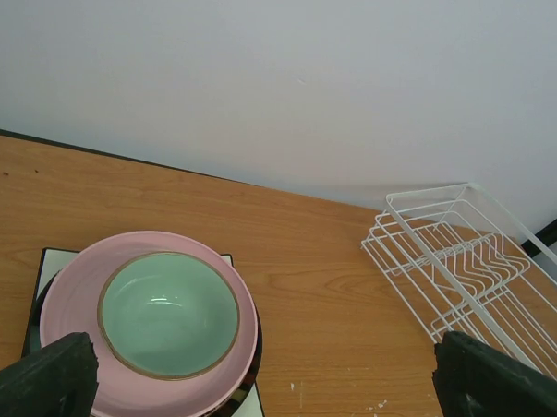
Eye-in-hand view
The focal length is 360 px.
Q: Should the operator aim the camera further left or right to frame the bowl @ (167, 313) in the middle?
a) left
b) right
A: a)
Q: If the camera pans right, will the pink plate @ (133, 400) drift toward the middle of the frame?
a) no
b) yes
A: a)
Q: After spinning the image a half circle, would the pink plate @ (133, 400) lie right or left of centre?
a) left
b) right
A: b)
